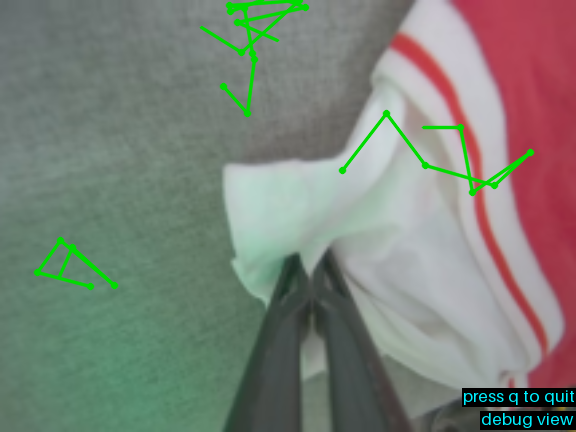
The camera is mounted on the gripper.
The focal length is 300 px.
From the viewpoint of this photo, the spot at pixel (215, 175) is 8 centimeters away.
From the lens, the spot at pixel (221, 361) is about 10 centimeters away.
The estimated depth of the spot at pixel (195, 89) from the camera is 7 centimeters.
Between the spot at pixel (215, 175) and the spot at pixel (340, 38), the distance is 5 centimeters.
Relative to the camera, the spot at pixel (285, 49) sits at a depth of 7 centimeters.
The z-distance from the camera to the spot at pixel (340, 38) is 7 centimeters.
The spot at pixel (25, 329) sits 8 centimeters from the camera.
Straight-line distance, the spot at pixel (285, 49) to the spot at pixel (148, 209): 5 centimeters.
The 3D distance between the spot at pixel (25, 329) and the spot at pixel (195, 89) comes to 8 centimeters.
